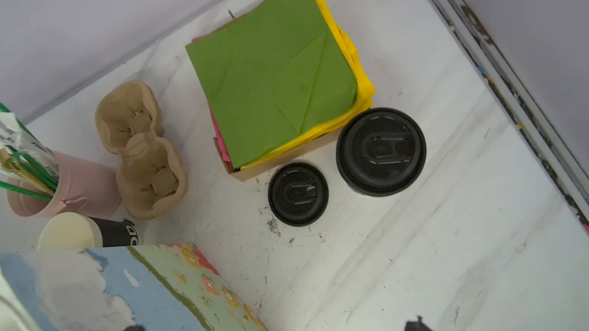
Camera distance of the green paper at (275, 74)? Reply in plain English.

It's roughly 39.5 cm from the lens.

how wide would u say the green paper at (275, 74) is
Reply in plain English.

About 19.7 cm.

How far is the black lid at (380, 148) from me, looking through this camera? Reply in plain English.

It's roughly 27.9 cm from the lens.

